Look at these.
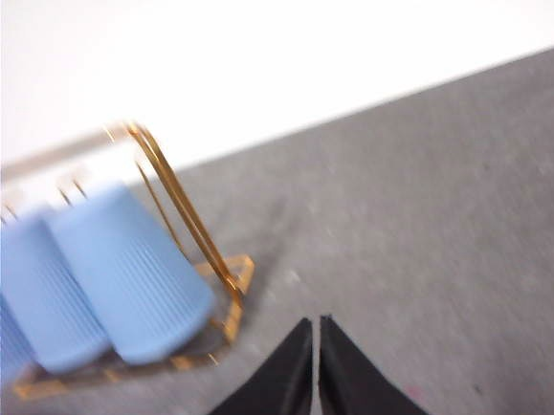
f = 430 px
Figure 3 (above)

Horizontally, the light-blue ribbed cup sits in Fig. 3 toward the left.
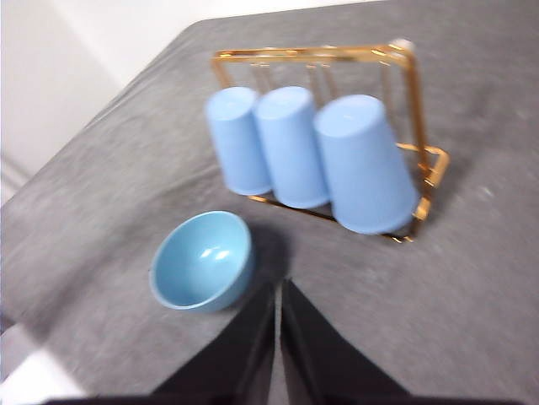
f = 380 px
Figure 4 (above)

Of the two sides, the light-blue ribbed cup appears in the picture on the right.
